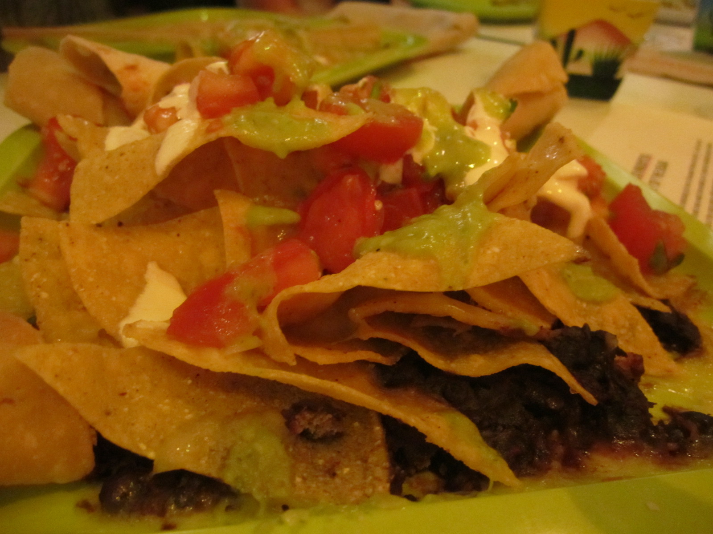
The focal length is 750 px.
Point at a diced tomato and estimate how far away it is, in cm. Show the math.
Location: (241, 296)
Endpoints: (174, 337), (312, 251)
Size in pixels = √((312 - 174)² + (337 - 251)²) = 163 px
Actual size ≈ 3.5 cm
Distance = focal length × actual size / size in pixels = 750 × 3.5 / 163 = 16.1 cm
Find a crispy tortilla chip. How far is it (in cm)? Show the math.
Location: (350, 392)
Endpoints: (133, 324), (518, 480)
Size in pixels = √((518 - 133)² + (480 - 324)²) = 415 px
Actual size ≈ 8.5 cm
Distance = focal length × actual size / size in pixels = 750 × 8.5 / 415 = 15.4 cm
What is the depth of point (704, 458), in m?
0.161
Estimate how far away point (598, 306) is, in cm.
19.3
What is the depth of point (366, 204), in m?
0.177
